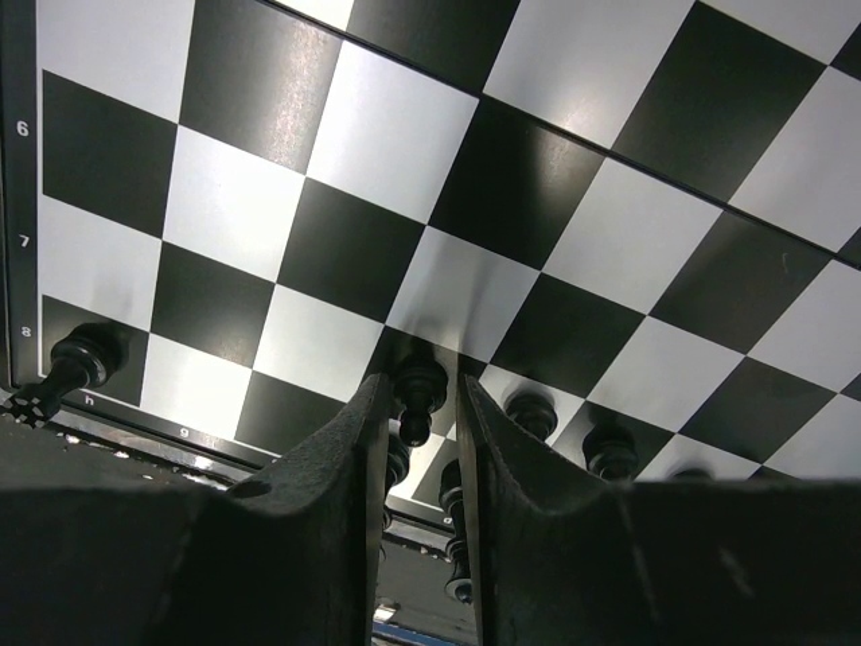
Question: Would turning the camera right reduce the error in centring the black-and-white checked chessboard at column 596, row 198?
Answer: Yes

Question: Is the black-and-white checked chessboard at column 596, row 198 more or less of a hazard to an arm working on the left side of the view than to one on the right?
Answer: Less

